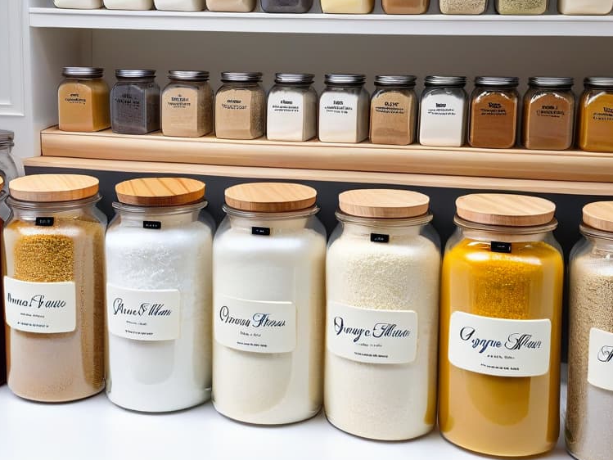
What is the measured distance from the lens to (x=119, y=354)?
3.54 feet

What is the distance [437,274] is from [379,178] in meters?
0.26

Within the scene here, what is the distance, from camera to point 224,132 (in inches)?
51.8

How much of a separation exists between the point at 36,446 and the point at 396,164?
65 cm

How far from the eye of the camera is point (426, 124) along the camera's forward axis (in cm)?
126

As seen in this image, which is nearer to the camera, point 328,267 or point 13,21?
point 328,267

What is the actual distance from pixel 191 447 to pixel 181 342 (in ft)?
0.45

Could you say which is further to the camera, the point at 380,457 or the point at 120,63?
the point at 120,63

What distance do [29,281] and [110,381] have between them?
18 cm

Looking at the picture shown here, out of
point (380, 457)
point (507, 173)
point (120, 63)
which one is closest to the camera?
point (380, 457)

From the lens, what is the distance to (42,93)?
4.60ft

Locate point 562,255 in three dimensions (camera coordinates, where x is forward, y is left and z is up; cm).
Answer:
(102, -32, -3)

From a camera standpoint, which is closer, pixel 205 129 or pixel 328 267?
pixel 328 267

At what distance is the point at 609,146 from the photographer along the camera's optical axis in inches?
47.9

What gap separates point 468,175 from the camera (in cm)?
125

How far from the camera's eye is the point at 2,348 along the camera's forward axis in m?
1.16

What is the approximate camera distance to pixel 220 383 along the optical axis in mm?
1076

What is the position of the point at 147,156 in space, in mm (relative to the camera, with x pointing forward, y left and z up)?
(1331, 257, 119)

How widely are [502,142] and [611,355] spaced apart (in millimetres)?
422

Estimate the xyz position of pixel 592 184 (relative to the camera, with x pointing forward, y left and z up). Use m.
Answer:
(1.21, -0.41, 0.07)

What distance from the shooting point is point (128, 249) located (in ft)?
3.42

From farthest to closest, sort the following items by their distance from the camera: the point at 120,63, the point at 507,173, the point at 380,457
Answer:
the point at 120,63, the point at 507,173, the point at 380,457

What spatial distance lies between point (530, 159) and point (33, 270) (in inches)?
28.4
